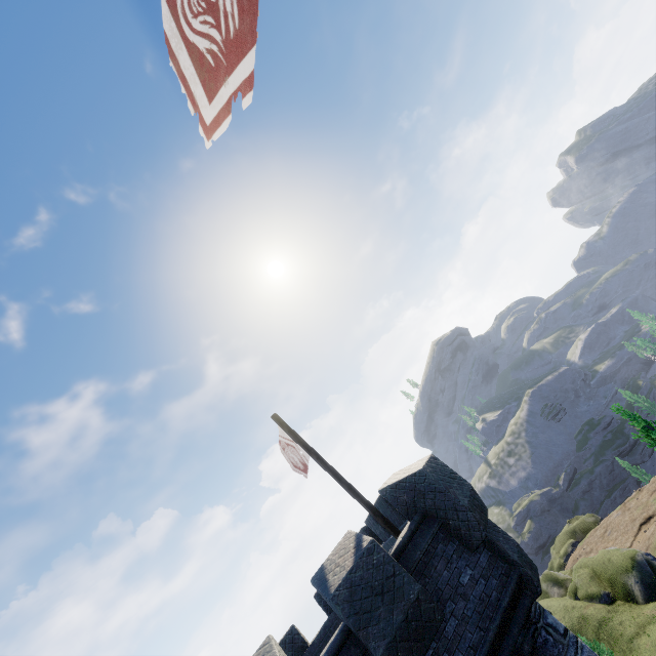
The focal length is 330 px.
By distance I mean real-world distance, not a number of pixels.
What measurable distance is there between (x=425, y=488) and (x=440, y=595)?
194 centimetres

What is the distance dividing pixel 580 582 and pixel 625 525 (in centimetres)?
2203

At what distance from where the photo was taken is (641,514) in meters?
48.3

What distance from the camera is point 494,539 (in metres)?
7.20

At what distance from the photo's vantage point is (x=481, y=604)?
655cm

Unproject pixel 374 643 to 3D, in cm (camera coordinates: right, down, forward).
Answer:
(82, 553, 575)

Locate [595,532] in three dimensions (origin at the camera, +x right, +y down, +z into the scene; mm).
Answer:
(44773, 34289, 55000)

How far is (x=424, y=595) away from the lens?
246 inches

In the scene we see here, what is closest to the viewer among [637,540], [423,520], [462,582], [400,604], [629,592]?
[400,604]

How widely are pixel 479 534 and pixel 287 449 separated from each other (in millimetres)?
6216

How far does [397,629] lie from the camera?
232 inches

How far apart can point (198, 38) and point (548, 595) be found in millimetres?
60932

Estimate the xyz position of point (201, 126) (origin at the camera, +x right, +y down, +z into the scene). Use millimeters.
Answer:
(-1297, -2064, 3361)

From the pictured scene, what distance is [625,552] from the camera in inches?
1297

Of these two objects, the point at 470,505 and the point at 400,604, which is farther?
the point at 470,505

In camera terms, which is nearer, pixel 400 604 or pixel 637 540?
pixel 400 604

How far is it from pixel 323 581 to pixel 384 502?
3558mm

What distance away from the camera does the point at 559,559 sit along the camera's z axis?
59.4m

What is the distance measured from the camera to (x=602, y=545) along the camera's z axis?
51.1 m

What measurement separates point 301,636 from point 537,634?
1100cm

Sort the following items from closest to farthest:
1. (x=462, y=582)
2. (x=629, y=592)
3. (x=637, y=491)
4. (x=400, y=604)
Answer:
(x=400, y=604), (x=462, y=582), (x=629, y=592), (x=637, y=491)

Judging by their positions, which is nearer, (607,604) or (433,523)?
(433,523)

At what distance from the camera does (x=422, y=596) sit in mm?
6242
